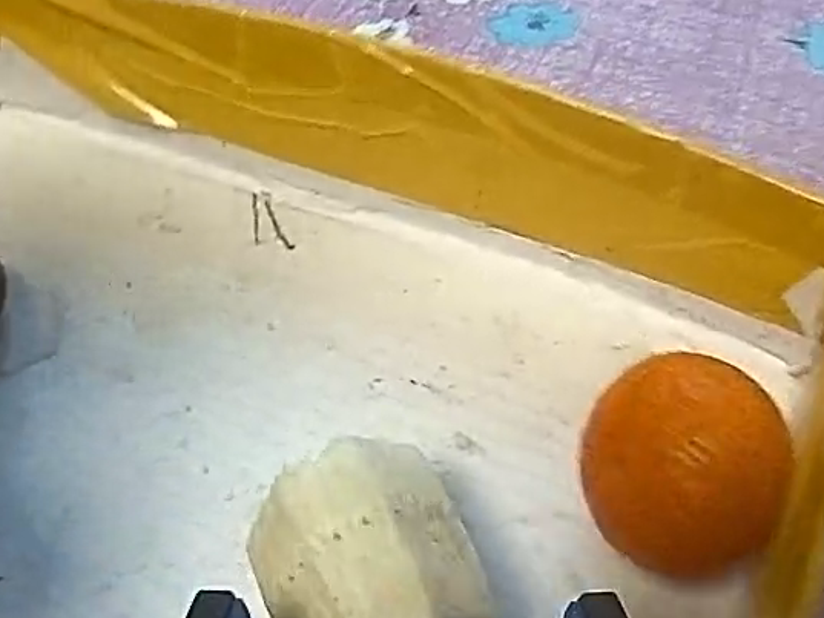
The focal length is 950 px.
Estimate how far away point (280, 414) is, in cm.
17.4
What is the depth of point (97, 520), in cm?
16.5
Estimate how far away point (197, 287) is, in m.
0.192
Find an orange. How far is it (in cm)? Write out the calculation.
Position in the image: (682, 439)
Opposite edges: (655, 571), (714, 358)
Size in the image = √((714 − 655)² + (571 − 358)²) = 221 px
Physical size ≈ 3.4 cm
Distance = focal length × physical size / size in the image = 950 × 3.4 / 221 = 14.6 cm
